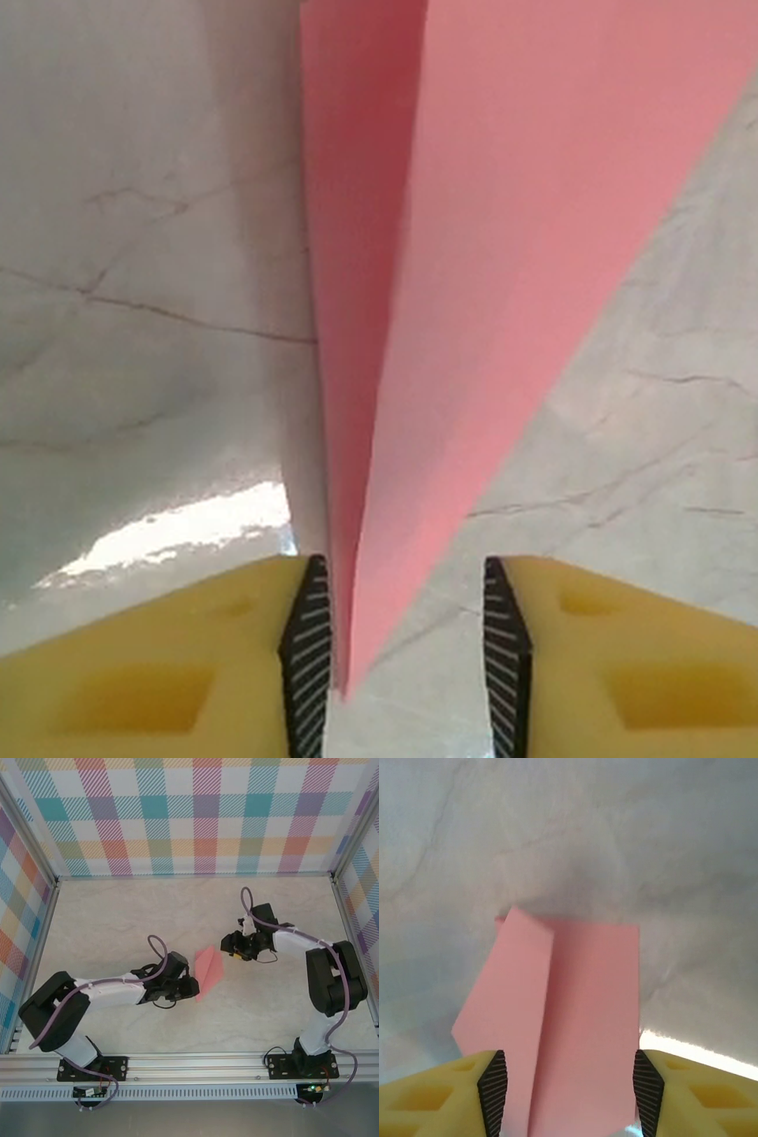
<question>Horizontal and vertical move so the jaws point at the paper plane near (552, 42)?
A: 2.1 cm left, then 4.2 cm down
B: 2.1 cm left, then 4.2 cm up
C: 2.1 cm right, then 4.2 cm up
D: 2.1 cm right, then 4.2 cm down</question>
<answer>C</answer>
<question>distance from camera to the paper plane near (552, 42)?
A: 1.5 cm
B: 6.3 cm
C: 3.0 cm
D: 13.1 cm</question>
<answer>D</answer>
